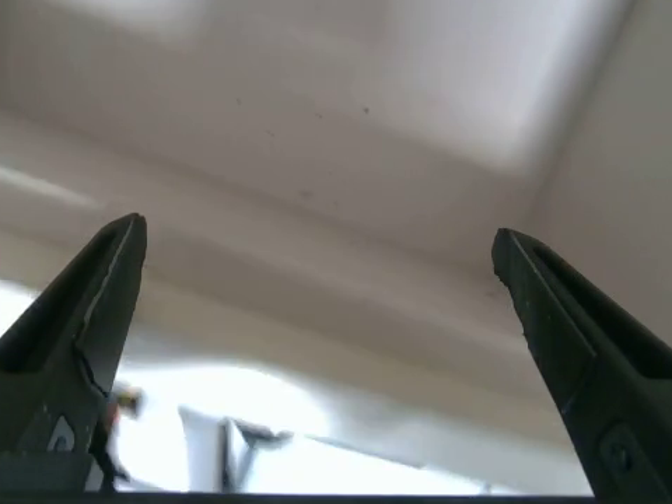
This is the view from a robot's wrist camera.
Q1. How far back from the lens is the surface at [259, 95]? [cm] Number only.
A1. 25.7

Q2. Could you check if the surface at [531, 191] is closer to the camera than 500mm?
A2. yes

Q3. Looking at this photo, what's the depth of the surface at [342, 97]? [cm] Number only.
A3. 26.2

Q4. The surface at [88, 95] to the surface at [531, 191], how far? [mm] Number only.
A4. 263

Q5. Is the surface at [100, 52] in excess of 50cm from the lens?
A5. no

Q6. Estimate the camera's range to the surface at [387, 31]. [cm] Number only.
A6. 25.4

